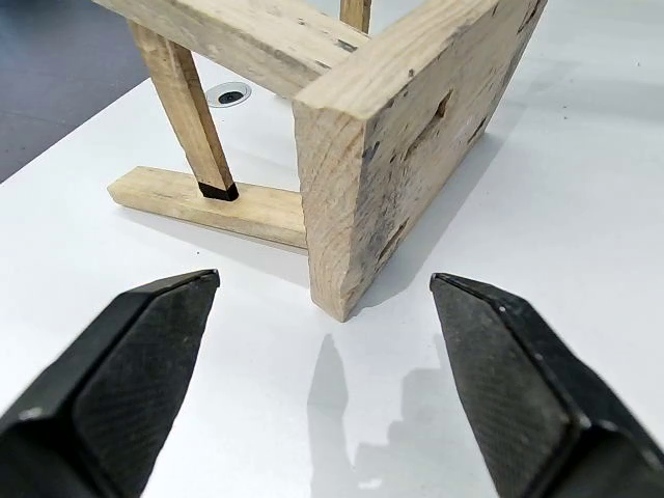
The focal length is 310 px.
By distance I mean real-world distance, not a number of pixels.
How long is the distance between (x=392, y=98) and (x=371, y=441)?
15.8cm

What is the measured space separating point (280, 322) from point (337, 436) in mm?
77

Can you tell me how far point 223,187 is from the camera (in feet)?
0.773

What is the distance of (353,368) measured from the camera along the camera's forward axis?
7.41 inches

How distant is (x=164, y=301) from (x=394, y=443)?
5.59 inches

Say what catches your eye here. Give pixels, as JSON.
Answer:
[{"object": "seat board", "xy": [405, 155]}]

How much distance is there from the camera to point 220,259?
24.7 centimetres

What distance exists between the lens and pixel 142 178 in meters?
0.279

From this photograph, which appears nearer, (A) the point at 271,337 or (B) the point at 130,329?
(B) the point at 130,329

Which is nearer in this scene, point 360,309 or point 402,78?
point 402,78

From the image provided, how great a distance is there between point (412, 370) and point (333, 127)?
146 mm

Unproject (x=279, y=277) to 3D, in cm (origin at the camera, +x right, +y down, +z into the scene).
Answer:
(-4.0, 0.8, 23.1)

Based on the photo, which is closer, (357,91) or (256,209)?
(357,91)

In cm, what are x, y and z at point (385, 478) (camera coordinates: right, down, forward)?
(2.5, 10.4, 15.4)

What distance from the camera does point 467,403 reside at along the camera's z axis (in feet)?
0.265

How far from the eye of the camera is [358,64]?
0.320 feet

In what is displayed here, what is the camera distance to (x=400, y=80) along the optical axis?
9.3 cm

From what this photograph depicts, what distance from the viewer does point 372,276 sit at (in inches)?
8.16
